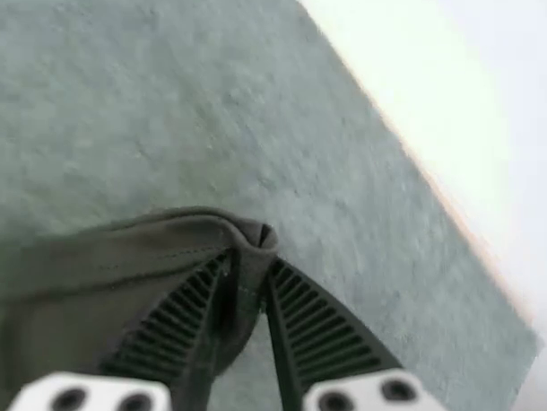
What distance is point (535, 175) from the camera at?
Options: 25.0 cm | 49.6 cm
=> 25.0 cm
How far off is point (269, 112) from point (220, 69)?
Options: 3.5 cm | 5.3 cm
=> 3.5 cm
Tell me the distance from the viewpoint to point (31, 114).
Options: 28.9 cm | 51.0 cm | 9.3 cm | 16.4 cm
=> 16.4 cm
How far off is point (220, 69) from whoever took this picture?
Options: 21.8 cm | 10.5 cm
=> 21.8 cm
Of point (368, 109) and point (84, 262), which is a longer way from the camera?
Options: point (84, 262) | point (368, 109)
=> point (368, 109)
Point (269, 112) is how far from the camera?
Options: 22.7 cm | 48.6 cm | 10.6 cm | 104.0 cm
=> 22.7 cm
